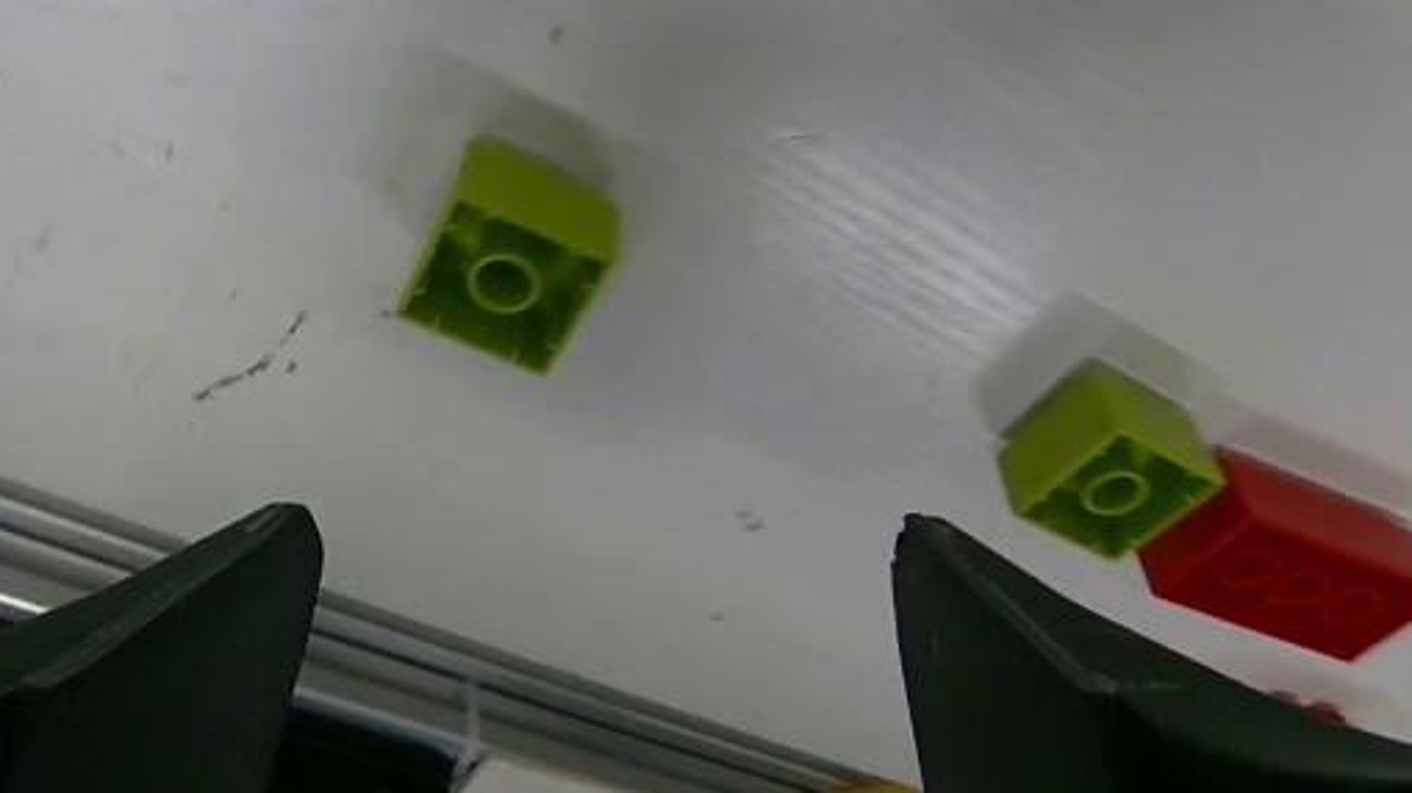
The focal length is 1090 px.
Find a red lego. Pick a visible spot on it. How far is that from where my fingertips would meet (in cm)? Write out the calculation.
Where the fingertips would meet: pixel (590, 531), depth ≈ 14.9 cm
Red lego: pixel (1285, 558), depth ≈ 24.7 cm
Ahead = object depth - fingertip depth = 24.7 - 14.9 = 9.8 cm
Right of the fingertips ≈ 15.5 cm
Down from the fingertips ≈ 1.8 cm
Straight-line distance = sqrt(ahead^2 + right^2 + down^2) = sqrt(9.8^2 + 15.5^2 + 1.8^2) = 18.4 cm
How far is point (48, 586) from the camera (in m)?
0.294
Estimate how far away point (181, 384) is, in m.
0.250
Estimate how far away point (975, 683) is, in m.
0.109
